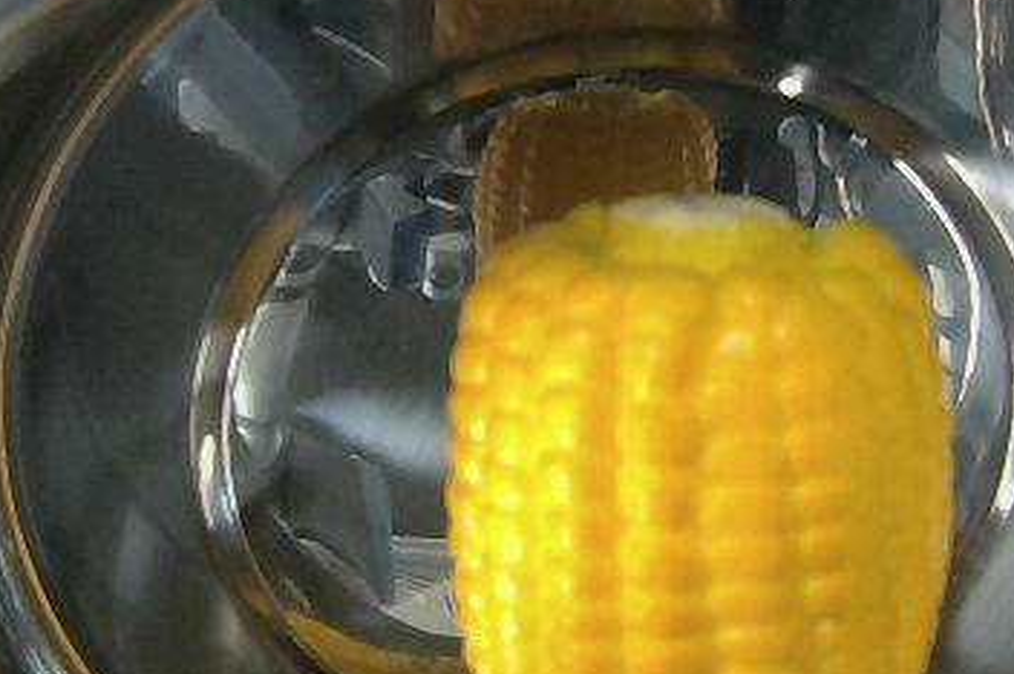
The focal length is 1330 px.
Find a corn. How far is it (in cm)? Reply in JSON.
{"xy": [698, 499], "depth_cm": 12.4}
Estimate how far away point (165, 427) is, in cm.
22.9
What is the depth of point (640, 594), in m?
0.126
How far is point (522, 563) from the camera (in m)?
0.131
